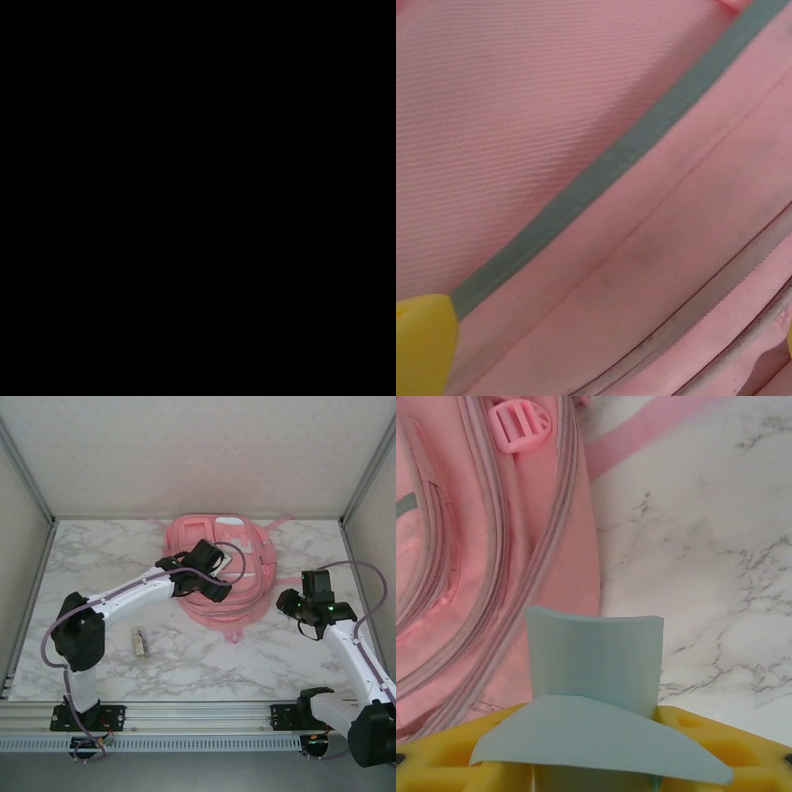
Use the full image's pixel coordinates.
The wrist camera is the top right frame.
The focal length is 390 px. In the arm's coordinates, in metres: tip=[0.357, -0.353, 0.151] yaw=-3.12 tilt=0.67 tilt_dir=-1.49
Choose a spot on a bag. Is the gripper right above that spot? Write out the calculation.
Bag: pixel (601, 92)
Going straight down, the gripper lands at: (627, 308)
Error right in the picture ≈ -0.009 m
Error up in the picture ≈ 0.072 m
Picture right, in the arm's axes = (cos(yaw), sin(yaw)) = (cos(-3.12), sin(-3.12)) = (-1.000, -0.022)
Picture up, in the arm's axes = (-sin(yaw), cos(yaw)) = (0.022, -1.000)
Move = error right × picture right + error up × picture up = -0.009 × (-1.000, -0.022) + 0.072 × (0.022, -1.000) = (0.011, -0.072) m
New position = tip + move = (0.357, -0.353) + (0.011, -0.072) = (0.368, -0.425) m
Distance to move = √(0.011² + (-0.072)²) = 0.073 m
Lined up (within 0.02 m)? 0.073 ≥ 0.02, so no
